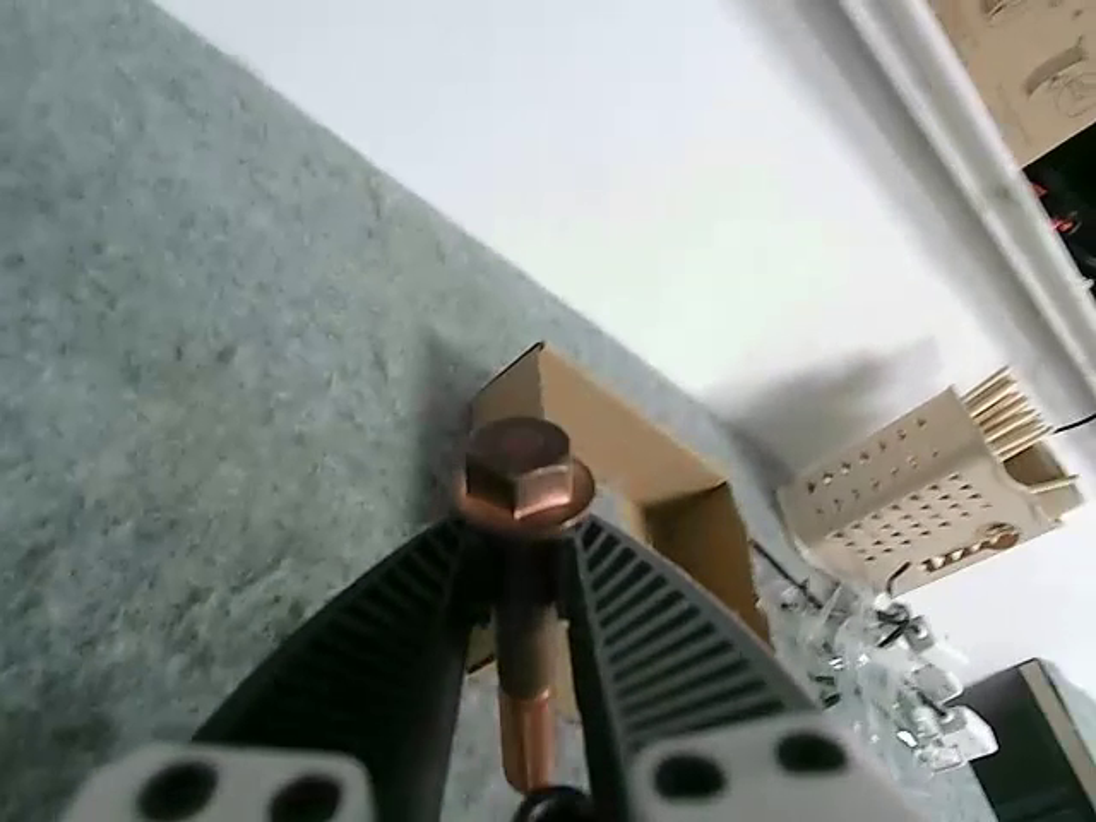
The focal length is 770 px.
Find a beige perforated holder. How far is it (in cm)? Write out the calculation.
Location: (956, 483)
Endpoints: (807, 555), (1045, 436)
Apparent size = √((1045 − 807)² + (555 − 436)²) = 266 px
True size ≈ 18.6 cm
Distance = focal length × true size ÷ apparent size = 770 × 18.6 ÷ 266 = 53.8 cm
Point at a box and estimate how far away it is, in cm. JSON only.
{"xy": [675, 500], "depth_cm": 43.2}
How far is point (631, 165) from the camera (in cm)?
44.6
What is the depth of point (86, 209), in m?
0.252
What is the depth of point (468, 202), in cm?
44.9
